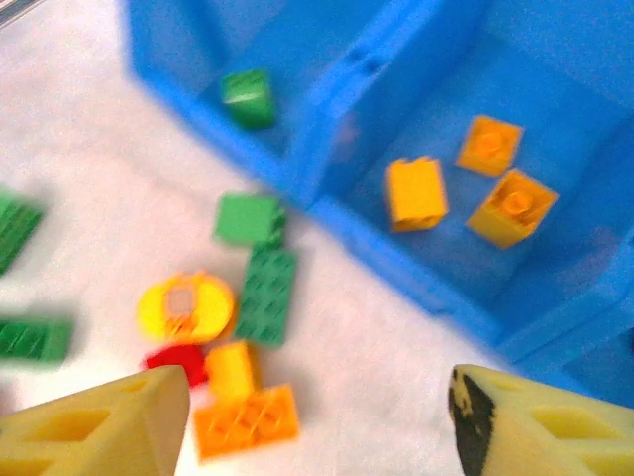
To avoid the orange-yellow lego near x=263, y=418, does the gripper need to move down or up in the image?
Up.
With the yellow brick near x=419, y=207 as the reference, is the orange-yellow lego near x=263, y=418 to its left or right in the image?
Left.
Which side of the image would the orange-yellow lego near x=263, y=418 move toward on its way to the small orange-yellow plastic brick near x=491, y=143, the left or the right?
Right.
which way does the small orange-yellow plastic brick near x=491, y=143 need to move to get to the blue tray near x=379, y=86? left or right?
Left.
Would the gripper fingertips undershoot the small orange-yellow plastic brick near x=491, y=143 given a forward move of 0.1 metres?
Yes.
Does the gripper undershoot the blue tray near x=379, y=86 with its fingertips when it advances 0.099 metres in its pointing direction?
Yes.
